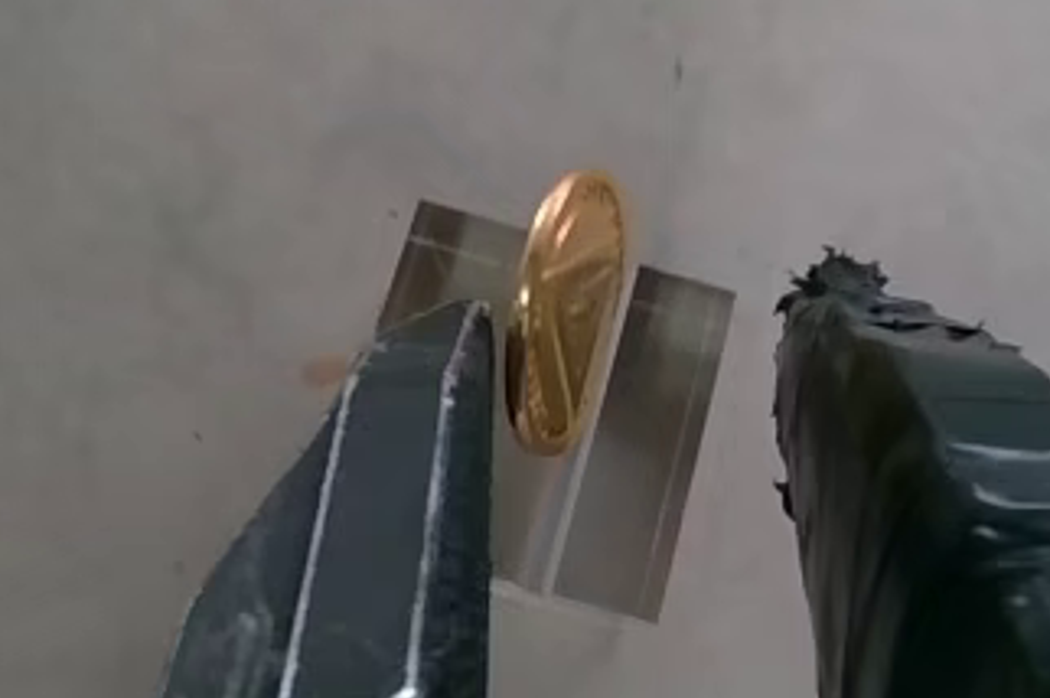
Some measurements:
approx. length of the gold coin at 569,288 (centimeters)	2.6
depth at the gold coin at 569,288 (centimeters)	11.7
